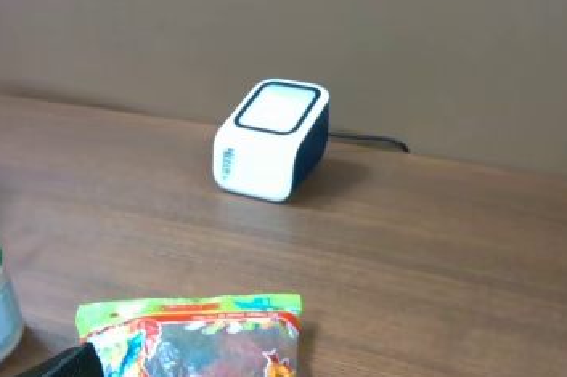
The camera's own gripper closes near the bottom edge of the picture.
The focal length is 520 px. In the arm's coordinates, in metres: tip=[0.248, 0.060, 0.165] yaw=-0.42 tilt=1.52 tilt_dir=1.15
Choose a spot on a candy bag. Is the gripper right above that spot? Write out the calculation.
Candy bag: pixel (198, 353)
Going straight down, the gripper lands: below the picture
Gap right in the picture: about -0.079 m
Gap up in the picture: about 0.143 m
Picture right, in the arm's axes = (cos(yaw), sin(yaw)) = (cos(-0.42), sin(-0.42)) = (0.913, -0.408)
Picture up, in the arm's axes = (-sin(yaw), cos(yaw)) = (0.408, 0.913)
Move = gap right * picture right + gap up * picture up = -0.079 * (0.913, -0.408) + 0.143 * (0.408, 0.913) = (-0.014, 0.163) m
New position = tip + move = (0.248, 0.060) + (-0.014, 0.163) = (0.234, 0.223) m
Length of the move = sqrt((-0.014)^2 + 0.163^2) = 0.164 m
Lined up (within 0.02 m)? 0.164 >= 0.02, so no
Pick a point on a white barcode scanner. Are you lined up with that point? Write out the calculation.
White barcode scanner: pixel (272, 135)
Going straight down, the gripper lands: below the picture
Gap right in the picture: about -0.076 m
Gap up in the picture: about 0.401 m
Picture right, in the arm's axes = (cos(yaw), sin(yaw)) = (cos(-0.42), sin(-0.42)) = (0.913, -0.408)
Picture up, in the arm's axes = (-sin(yaw), cos(yaw)) = (0.408, 0.913)
Move = gap right * picture right + gap up * picture up = -0.076 * (0.913, -0.408) + 0.401 * (0.408, 0.913) = (0.094, 0.397) m
New position = tip + move = (0.248, 0.060) + (0.094, 0.397) = (0.342, 0.457) m
Length of the move = sqrt(0.094^2 + 0.397^2) = 0.408 m
Lined up (within 0.02 m)? 0.408 >= 0.02, so no
